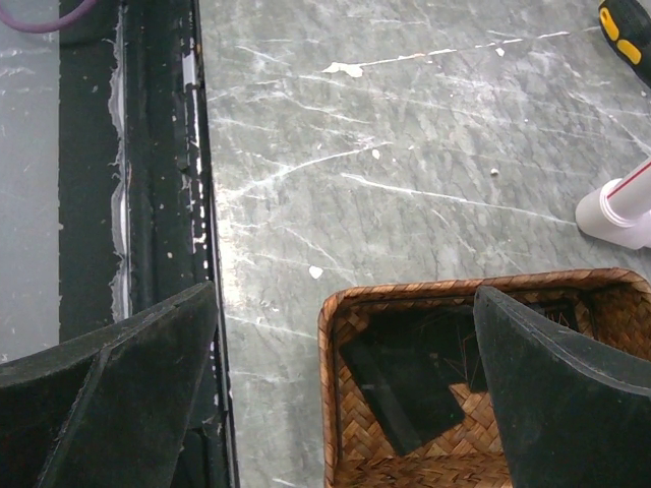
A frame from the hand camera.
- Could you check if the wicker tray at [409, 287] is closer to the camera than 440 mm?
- Yes.
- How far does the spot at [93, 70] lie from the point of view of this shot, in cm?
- That's 39.5 cm.
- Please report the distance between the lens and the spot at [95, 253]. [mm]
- It's about 354 mm away.
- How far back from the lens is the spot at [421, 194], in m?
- I'd estimate 0.342 m.
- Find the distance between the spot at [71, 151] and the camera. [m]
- Depth: 0.378 m.
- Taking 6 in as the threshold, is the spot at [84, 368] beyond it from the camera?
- No.
